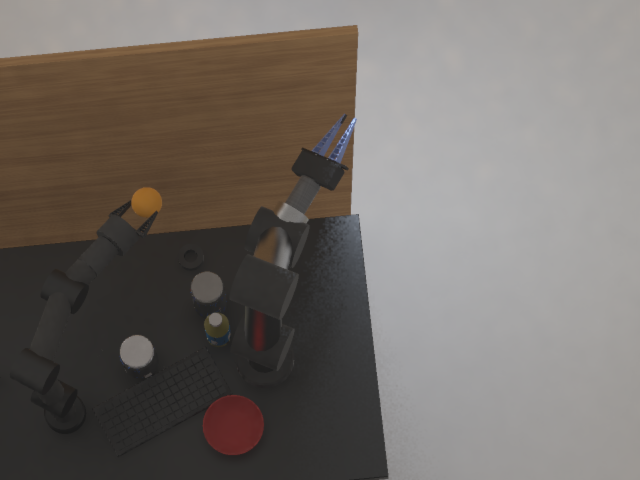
Query: Give me the width of the jar located at column 138, row 356, please. Report lengths in cm. Tell me briefly.
Result: Best guess: 8 cm.
Query: Not the length, the width: how wide is the bowl in cm? Tell me briefly.
Result: The bowl: about 14 cm.
Query: From the camera, how far is the bowl in cm? Tell me briefly.
Result: Looks like 408 cm.
